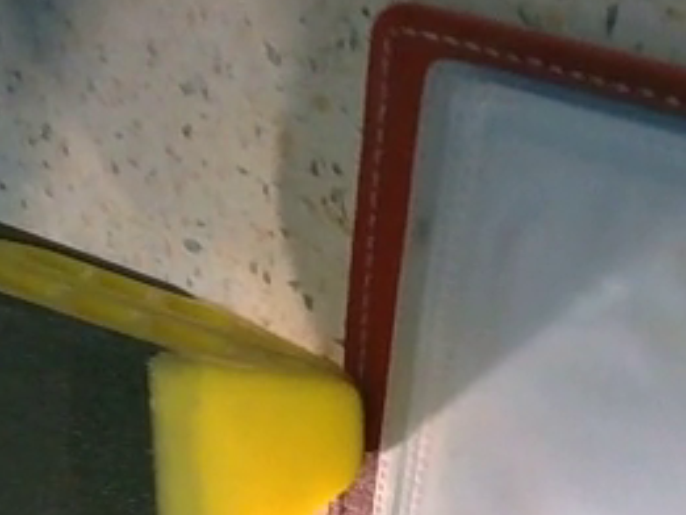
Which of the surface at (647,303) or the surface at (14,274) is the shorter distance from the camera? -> surface at (647,303)
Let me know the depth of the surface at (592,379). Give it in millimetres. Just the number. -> 114
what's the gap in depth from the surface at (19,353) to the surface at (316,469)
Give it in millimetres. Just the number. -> 22
